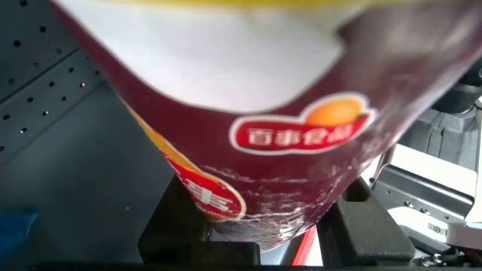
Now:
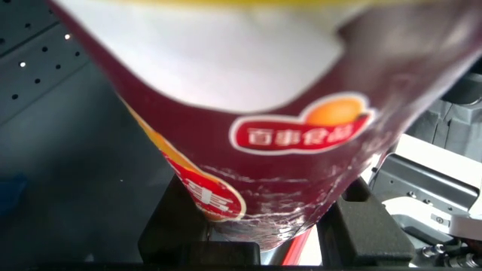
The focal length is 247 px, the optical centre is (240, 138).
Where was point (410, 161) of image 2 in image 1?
[406, 171]
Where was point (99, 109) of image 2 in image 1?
[103, 137]
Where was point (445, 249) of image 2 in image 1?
[443, 259]
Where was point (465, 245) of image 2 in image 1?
[462, 253]
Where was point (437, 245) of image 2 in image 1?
[435, 255]
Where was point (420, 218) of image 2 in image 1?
[418, 228]
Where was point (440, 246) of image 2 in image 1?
[437, 256]
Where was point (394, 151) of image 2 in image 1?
[390, 162]
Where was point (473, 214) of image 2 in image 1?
[469, 223]
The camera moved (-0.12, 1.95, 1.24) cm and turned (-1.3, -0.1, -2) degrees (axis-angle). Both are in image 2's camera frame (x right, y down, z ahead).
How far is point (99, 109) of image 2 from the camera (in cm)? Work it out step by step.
Same point in image 1: (103, 137)
Lens distortion: small
Without the rotation = (103, 137) rotated by (1.3, 0.1, 2) degrees = (104, 127)
Shift in y = 127 - 109 = 18 px
Pixels from centre = 127 - 138 = -11 px
Depth = (focal length · move down - pixels from centre · move ahead) / shift = (247 · 1.95 - (-11) · 1.24) / 18 = (481.65 - (-13.64)) / 18 = 495.29 / 18 = 27.5 cm
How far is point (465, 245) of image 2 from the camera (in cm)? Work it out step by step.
Same point in image 1: (462, 253)
Lens distortion: small
Without the rotation = (462, 253) rotated by (1.3, 0.1, 2) degrees = (456, 254)
Shift in x = 456 - 465 = -9 px, too small to triangulate
Estimated depth ≈ 34.6 cm
